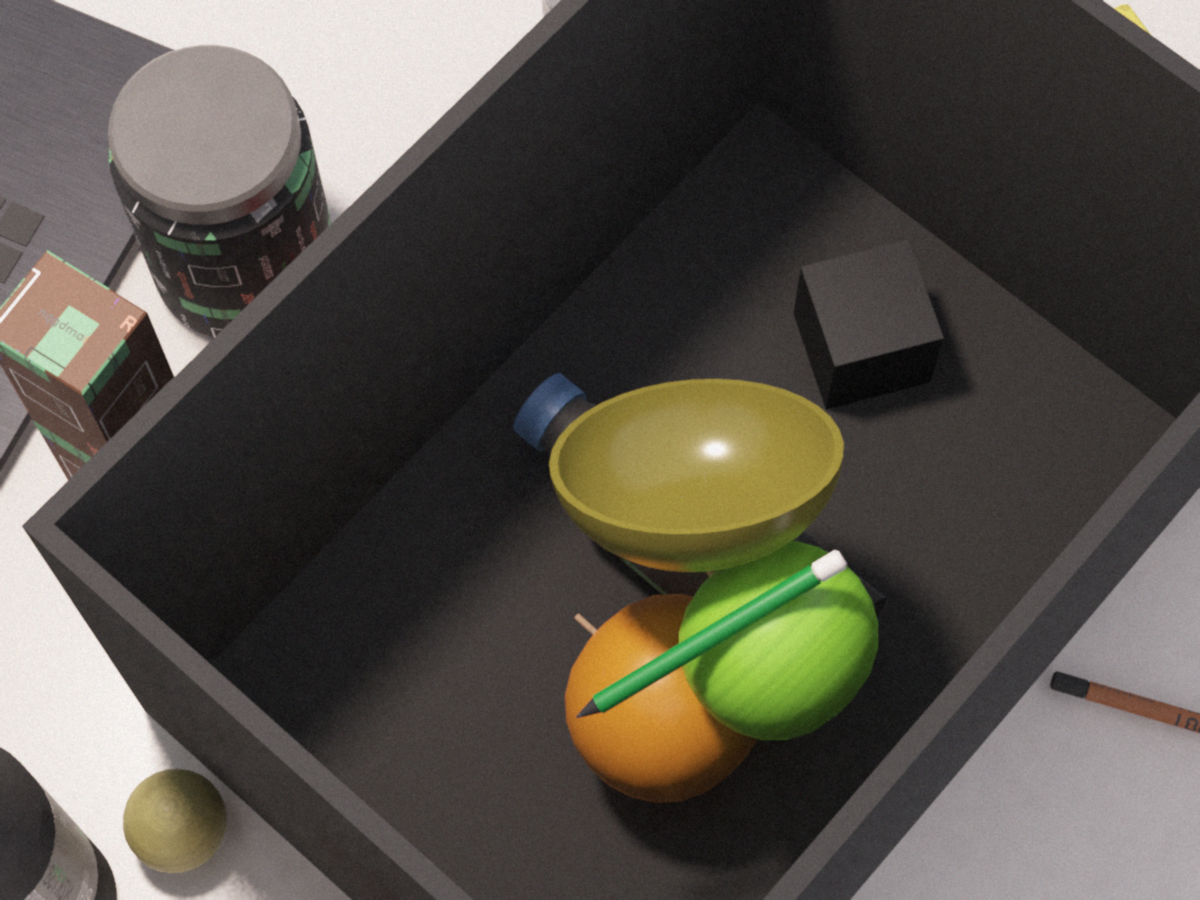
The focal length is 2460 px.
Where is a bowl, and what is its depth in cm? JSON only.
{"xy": [697, 472], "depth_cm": 90.2}
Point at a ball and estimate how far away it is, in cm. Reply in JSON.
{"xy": [174, 820], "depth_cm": 93.0}
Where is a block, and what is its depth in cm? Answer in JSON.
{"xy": [867, 324], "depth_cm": 99.3}
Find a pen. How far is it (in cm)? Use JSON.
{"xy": [715, 634], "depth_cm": 83.6}
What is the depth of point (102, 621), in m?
0.828
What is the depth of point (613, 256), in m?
1.055
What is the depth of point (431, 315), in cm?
93.0
